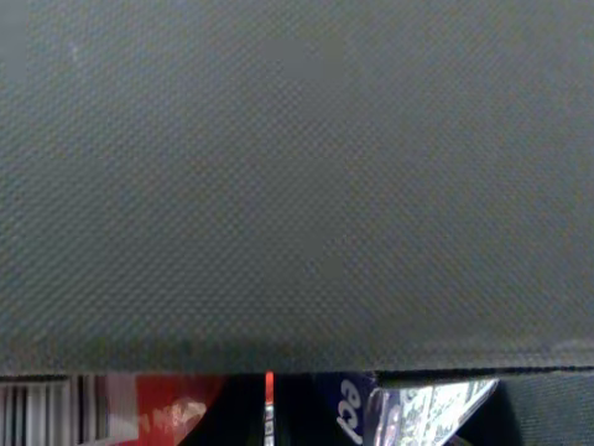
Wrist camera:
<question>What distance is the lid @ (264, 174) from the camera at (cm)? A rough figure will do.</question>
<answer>Somewhere near 5 cm.</answer>
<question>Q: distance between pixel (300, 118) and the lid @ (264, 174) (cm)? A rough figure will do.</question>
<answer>That's roughly 1 cm.</answer>
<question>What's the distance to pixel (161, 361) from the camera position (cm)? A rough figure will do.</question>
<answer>Estimated at 5 cm.</answer>
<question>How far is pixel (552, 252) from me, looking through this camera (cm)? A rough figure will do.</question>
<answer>I'd say 6 cm.</answer>
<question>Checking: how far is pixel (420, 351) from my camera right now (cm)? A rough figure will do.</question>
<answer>5 cm, roughly.</answer>
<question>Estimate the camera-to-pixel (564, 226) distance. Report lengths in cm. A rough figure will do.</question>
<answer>6 cm from the camera.</answer>
